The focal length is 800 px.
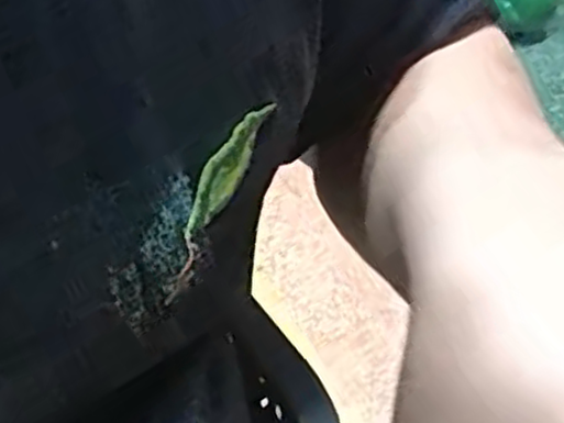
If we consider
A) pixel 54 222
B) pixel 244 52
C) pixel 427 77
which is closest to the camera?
pixel 54 222

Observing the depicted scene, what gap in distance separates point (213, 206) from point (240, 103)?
0.033m

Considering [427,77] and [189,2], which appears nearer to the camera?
[189,2]

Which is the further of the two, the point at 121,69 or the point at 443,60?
the point at 443,60

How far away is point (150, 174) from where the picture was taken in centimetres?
22.4

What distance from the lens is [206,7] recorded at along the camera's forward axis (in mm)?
226

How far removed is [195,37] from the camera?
0.739 feet

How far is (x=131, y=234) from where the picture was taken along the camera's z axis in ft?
0.733

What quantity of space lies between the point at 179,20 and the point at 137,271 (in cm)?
7.2

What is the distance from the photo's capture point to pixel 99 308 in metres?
0.222

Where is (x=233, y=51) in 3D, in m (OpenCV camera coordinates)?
(-0.015, -0.048, 0.236)

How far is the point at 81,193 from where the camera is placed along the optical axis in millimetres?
211

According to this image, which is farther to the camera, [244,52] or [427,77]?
[427,77]

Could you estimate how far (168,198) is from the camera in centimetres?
23.1

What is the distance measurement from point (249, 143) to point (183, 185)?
0.090 feet

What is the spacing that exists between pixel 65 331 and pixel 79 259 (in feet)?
0.066

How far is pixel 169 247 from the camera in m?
0.234

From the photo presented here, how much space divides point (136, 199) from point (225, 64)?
4.9 centimetres

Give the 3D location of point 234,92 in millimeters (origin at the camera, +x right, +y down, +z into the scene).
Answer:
(-14, -36, 241)

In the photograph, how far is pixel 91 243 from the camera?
216mm

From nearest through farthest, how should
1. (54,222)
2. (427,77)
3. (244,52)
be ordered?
1. (54,222)
2. (244,52)
3. (427,77)

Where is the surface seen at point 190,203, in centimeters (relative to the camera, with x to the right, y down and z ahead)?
(-2.8, -0.2, 23.9)

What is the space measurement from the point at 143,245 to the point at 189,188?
23 mm
